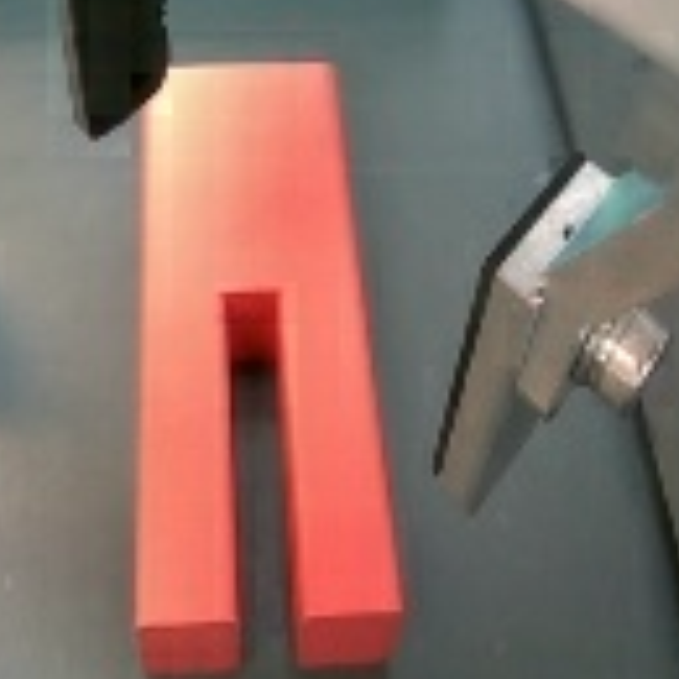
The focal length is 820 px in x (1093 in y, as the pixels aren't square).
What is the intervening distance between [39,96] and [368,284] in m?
0.135

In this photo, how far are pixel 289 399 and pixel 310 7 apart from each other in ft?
0.534

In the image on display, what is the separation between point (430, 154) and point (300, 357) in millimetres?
104

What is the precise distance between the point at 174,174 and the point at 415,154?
0.304 ft

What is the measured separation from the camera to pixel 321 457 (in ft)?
0.684

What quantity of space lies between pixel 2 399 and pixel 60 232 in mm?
52

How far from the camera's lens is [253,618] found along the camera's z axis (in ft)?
0.692

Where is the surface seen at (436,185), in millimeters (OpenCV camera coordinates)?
(33, -40, 294)

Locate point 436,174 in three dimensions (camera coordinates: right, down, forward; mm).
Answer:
(33, -43, 296)

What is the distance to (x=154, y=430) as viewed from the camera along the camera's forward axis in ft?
0.676

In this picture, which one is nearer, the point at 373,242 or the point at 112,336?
the point at 112,336

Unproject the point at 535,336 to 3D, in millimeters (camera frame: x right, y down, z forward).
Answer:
(27, 0, 118)

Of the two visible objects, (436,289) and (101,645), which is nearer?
(101,645)

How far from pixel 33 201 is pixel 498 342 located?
200 mm

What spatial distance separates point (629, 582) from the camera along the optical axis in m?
0.229

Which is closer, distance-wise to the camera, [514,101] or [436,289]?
[436,289]

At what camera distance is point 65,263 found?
0.852 feet

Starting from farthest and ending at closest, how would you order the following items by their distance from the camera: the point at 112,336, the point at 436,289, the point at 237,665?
the point at 436,289 → the point at 112,336 → the point at 237,665

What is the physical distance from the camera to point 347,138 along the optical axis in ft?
0.986

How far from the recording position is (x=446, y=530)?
0.230m

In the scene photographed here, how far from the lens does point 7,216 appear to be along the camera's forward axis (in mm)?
267

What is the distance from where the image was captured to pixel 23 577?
20.8 cm

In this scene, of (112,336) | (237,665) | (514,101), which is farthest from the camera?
(514,101)
